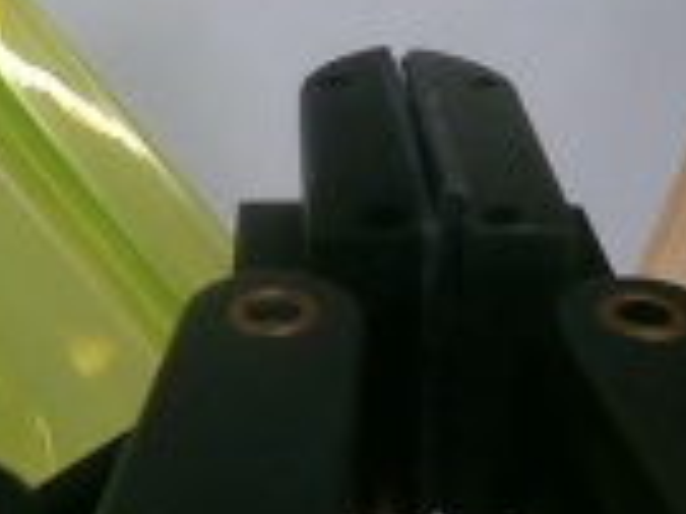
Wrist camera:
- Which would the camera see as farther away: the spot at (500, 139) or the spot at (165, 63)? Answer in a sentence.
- The spot at (165, 63) is farther.
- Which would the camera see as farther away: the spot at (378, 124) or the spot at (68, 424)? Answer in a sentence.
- The spot at (68, 424) is farther.
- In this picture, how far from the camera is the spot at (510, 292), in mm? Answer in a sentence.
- The camera is 83 millimetres from the spot at (510, 292).
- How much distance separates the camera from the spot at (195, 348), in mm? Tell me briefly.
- Roughly 73 millimetres.
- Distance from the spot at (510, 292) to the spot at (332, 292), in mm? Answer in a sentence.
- They're about 14 millimetres apart.
